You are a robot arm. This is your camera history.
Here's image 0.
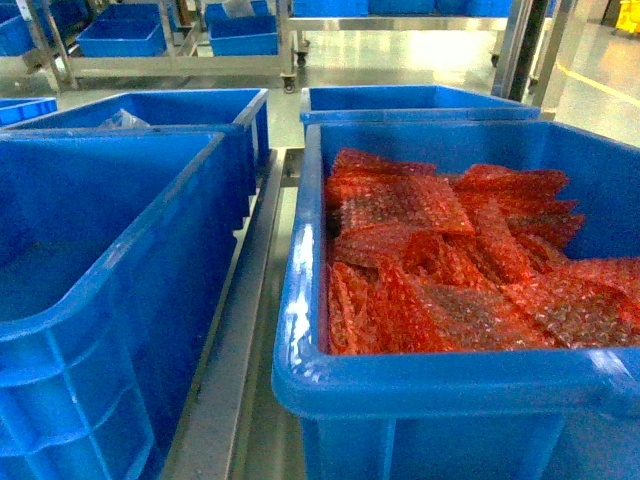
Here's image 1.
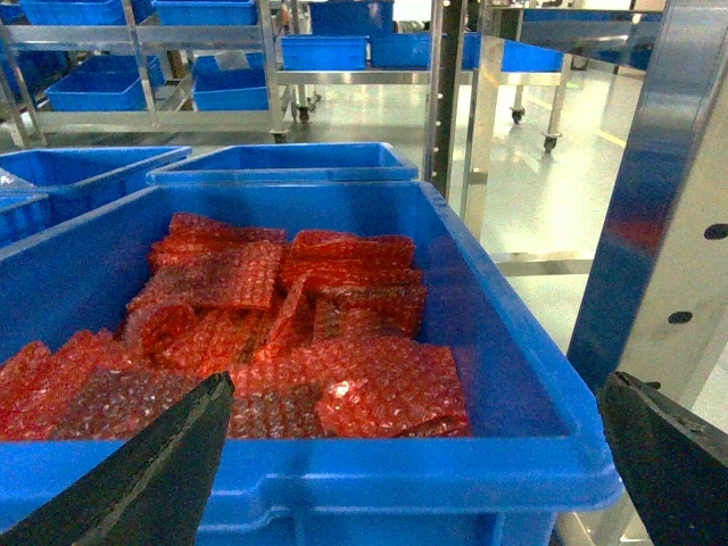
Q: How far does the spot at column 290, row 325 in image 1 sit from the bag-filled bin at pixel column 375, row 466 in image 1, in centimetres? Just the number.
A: 24.6
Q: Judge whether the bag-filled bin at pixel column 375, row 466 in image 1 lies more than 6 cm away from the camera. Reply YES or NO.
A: YES
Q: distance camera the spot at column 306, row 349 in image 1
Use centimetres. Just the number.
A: 32.2
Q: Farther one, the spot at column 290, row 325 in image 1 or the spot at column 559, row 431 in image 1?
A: spot at column 290, row 325 in image 1
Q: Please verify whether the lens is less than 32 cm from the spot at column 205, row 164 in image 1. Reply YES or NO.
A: NO
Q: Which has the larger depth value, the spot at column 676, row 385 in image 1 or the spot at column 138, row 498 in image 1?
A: spot at column 676, row 385 in image 1
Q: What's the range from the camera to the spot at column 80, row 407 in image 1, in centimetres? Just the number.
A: 25.4
